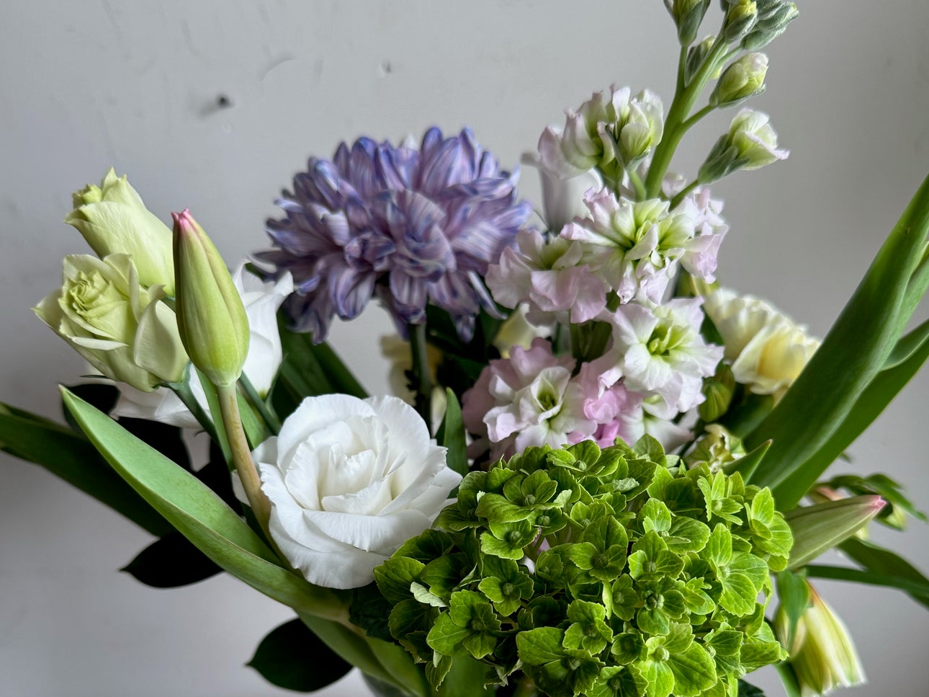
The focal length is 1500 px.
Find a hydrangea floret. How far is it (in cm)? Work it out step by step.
Location: (599, 584)
Opposite edges: (379, 568), (766, 601)
Size in the image = √((766 - 379)² + (601 - 568)²) = 388 px
Actual size ≈ 12.3 cm
Depth = focal length · actual size / size in the image = 1500 · 12.3 / 388 = 47.6 cm
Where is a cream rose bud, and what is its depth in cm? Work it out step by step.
Location: (351, 484)
Opposite edges: (287, 561), (413, 409)
Size in the image = √((413 - 287)² + (561 - 409)²) = 197 px
Actual size ≈ 6.6 cm
Depth = focal length · actual size / size in the image = 1500 · 6.6 / 197 = 50.3 cm
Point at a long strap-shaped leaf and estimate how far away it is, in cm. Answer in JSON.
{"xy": [853, 342], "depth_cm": 54.8}
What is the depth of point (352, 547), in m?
0.500
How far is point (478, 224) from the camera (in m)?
0.569
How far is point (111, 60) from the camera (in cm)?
73.6
